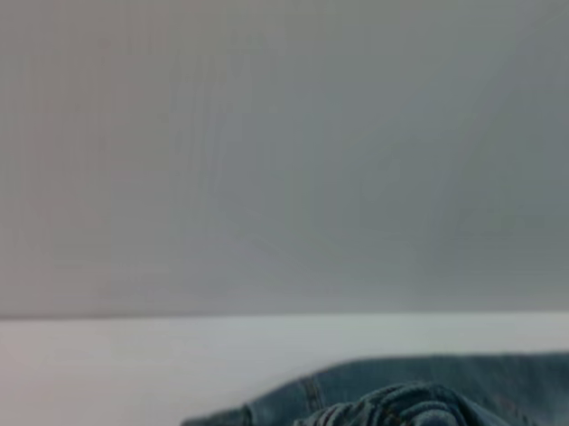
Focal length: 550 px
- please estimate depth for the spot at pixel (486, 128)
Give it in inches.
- Estimated at 15.5 inches.
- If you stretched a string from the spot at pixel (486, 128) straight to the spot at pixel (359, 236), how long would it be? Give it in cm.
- Looks like 11.8 centimetres.
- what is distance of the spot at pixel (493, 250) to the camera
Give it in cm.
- Somewhere near 45.6 centimetres.
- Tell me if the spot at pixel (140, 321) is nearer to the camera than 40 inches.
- Yes.
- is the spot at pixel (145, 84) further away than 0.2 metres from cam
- Yes.
